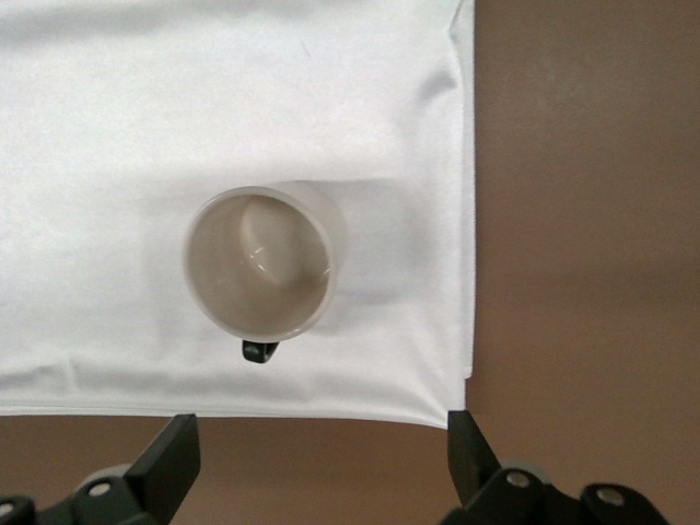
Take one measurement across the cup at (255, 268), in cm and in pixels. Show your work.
True span ~ 11.9 cm
Opposite edges: (206, 313), (330, 200)
Span in the image = sqrt((330 - 206)**2 + (313 - 200)**2) = 168 px
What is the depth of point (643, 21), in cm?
26.5
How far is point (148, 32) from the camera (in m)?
0.303
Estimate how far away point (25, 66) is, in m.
0.321
